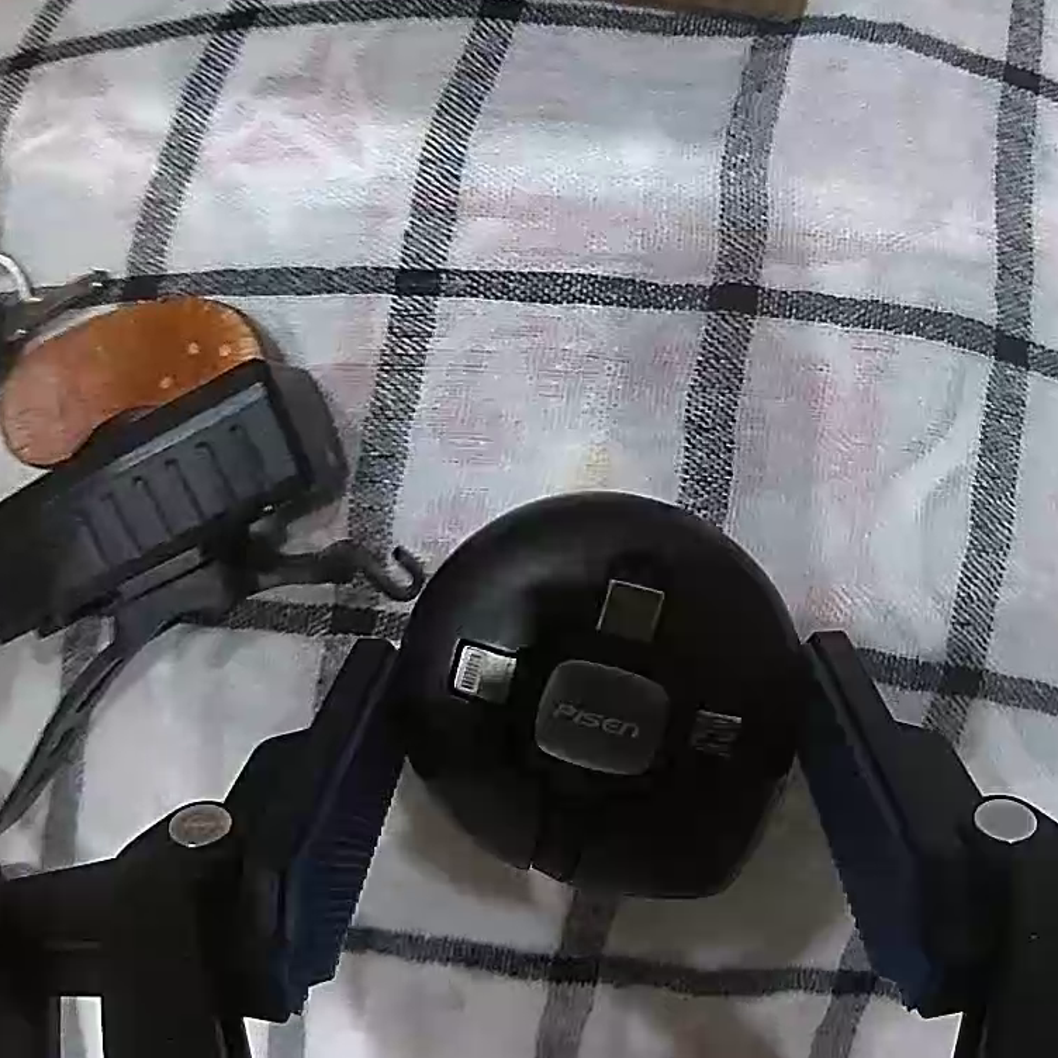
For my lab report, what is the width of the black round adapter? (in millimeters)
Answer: 53 mm
